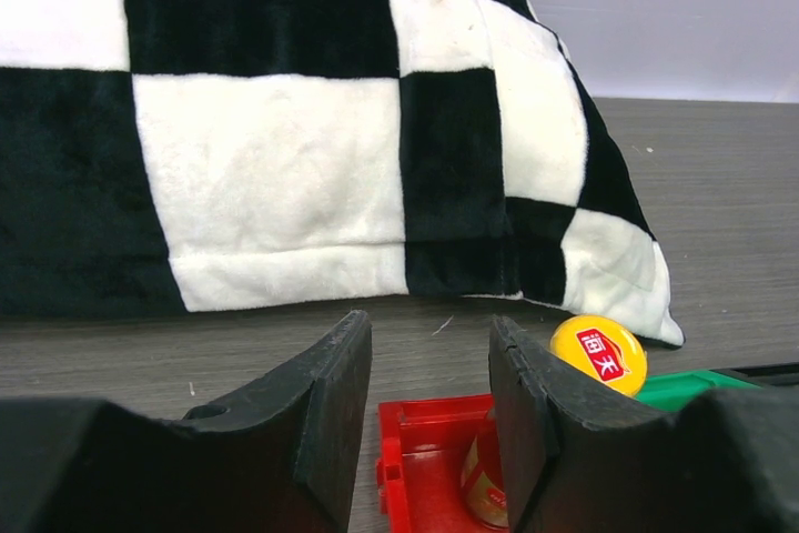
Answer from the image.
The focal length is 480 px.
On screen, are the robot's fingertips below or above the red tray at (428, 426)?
above
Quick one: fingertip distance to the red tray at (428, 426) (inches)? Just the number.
6.5
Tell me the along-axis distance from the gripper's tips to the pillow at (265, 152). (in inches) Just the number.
5.7
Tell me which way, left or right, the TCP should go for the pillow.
left
